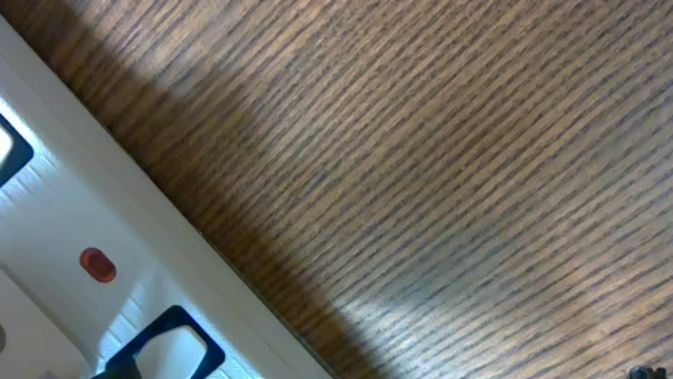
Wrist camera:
From this vantage point, how far off is the spot at pixel (x=43, y=85)?
I'd estimate 11.2 cm.
Can you tell me which is farther away, the spot at pixel (x=216, y=68) or the spot at pixel (x=13, y=318)?
Probably the spot at pixel (x=216, y=68).
How distant is the spot at pixel (x=13, y=318) from the socket @ (x=97, y=335)?
Approximately 1.8 cm.
What distance is the socket @ (x=97, y=335) from the camera at?
Roughly 10.4 cm from the viewpoint.
Depth of the spot at pixel (x=498, y=179) from the viewer?
About 9.9 cm.
how far is it the spot at pixel (x=498, y=179) to the spot at pixel (x=419, y=107)
Roughly 2.2 cm.
